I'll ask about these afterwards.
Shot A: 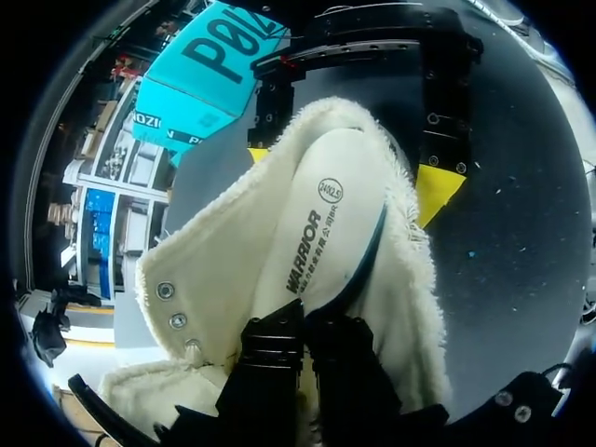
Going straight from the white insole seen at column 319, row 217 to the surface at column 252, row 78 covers 26.8 cm.
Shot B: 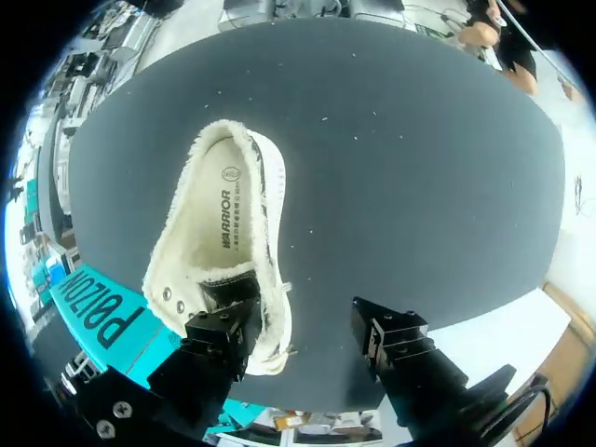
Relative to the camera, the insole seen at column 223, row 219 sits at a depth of 15.5 cm.
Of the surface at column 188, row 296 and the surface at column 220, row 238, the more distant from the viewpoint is the surface at column 220, row 238.
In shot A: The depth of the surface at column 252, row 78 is 21.6 cm.
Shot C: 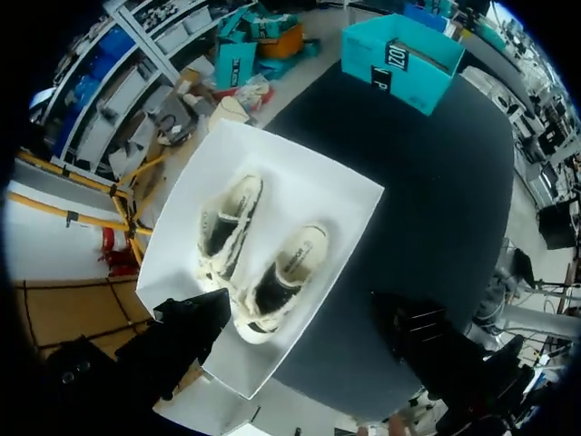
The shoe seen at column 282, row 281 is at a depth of 28.0 cm.
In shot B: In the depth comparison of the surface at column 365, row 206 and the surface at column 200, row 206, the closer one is the surface at column 200, row 206.
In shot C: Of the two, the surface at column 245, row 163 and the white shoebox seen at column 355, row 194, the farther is the surface at column 245, row 163.
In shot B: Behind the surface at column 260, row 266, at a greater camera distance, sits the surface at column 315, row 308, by 10.0 cm.
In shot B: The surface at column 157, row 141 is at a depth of 15.9 cm.
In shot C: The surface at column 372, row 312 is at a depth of 32.8 cm.
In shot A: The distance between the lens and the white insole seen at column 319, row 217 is 9.8 cm.
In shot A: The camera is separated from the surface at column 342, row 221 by 9.2 cm.
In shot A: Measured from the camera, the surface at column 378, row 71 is 11.3 cm away.
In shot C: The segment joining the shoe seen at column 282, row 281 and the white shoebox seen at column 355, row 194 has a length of 17.8 cm.
